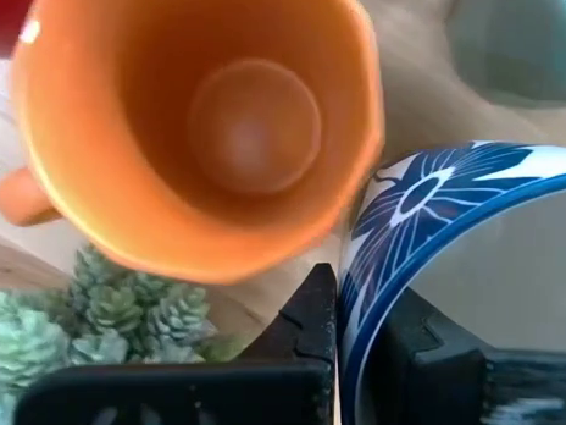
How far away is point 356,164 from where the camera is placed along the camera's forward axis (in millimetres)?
96

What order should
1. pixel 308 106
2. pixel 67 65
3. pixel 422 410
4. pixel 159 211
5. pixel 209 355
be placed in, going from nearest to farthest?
pixel 422 410, pixel 67 65, pixel 159 211, pixel 209 355, pixel 308 106

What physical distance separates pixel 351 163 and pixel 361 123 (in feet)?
0.033

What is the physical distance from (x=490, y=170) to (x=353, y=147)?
0.034 meters

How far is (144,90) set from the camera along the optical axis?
0.142m

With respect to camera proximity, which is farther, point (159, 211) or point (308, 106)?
point (308, 106)

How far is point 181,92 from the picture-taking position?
6.57 inches

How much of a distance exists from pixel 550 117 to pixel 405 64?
0.073 meters

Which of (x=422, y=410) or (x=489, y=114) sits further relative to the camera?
(x=489, y=114)

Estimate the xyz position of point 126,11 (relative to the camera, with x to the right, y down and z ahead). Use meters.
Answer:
(-0.043, -0.056, 0.112)

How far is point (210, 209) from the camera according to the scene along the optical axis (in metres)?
0.155

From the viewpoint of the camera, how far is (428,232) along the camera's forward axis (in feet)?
0.228

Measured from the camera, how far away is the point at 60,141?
10.5 centimetres

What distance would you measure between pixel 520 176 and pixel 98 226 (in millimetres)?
97

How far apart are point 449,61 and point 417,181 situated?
4.53 inches

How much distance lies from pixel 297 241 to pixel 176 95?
0.323 feet

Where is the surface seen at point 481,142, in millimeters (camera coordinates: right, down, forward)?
(54, -19, 104)

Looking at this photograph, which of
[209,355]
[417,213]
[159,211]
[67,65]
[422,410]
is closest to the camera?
[422,410]

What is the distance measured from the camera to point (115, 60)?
0.397ft

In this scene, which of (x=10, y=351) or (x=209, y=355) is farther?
(x=209, y=355)

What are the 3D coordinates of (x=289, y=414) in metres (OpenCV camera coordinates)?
(0.001, 0.018, 0.036)

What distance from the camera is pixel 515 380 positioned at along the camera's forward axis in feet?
0.111

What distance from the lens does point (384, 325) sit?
7.0cm
